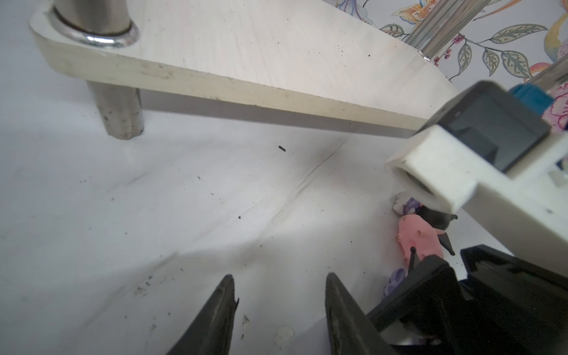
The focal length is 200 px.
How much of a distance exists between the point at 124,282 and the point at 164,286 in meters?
0.02

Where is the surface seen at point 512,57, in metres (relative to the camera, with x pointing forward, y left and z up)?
(0.479, -0.557, 0.259)

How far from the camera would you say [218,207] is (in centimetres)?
14.0

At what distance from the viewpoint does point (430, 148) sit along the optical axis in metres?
0.08

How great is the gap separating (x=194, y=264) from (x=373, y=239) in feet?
0.51

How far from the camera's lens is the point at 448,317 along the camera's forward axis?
0.378 ft

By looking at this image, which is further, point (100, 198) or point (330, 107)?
point (330, 107)

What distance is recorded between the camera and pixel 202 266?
0.12 meters

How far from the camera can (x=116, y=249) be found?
106mm

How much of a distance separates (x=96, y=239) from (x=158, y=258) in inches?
1.25

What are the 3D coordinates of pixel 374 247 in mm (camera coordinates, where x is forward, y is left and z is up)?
(183, -86, -64)

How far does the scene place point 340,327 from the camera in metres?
0.07

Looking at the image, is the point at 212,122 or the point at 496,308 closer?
the point at 496,308

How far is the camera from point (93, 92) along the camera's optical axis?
10.8 centimetres

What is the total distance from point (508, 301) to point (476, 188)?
5.1cm

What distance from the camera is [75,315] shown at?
89mm

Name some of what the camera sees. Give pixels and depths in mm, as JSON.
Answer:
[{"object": "chrome shelf leg", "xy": [120, 110], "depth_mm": 119}, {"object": "pink pig", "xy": [419, 238], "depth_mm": 176}]

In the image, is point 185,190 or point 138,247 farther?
point 185,190
